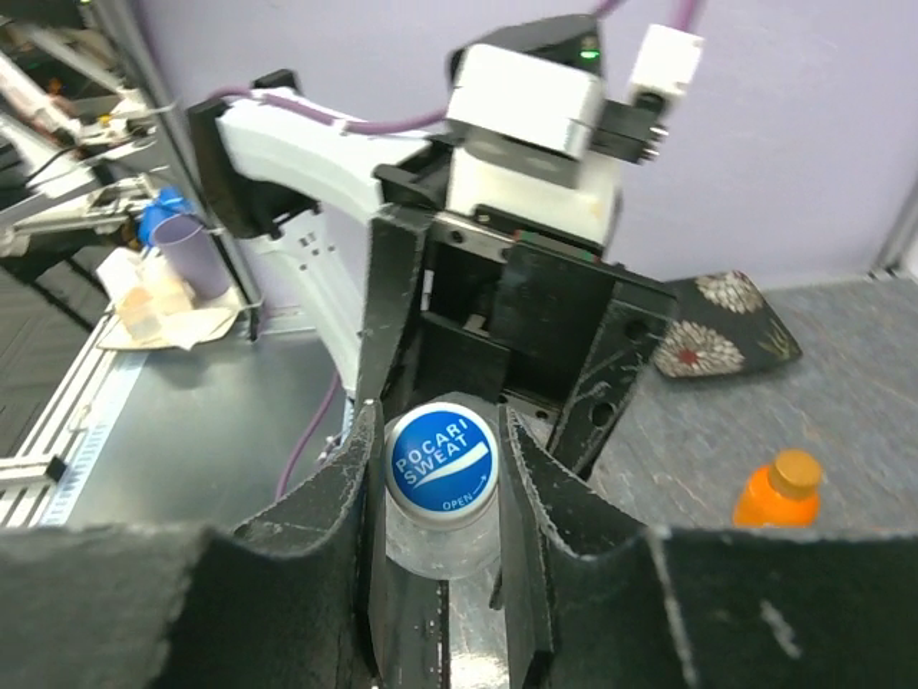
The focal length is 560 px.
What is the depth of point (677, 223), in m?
0.84
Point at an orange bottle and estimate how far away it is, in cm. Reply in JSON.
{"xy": [775, 495], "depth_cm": 51.8}
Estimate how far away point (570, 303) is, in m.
0.20
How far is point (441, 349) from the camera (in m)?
0.24
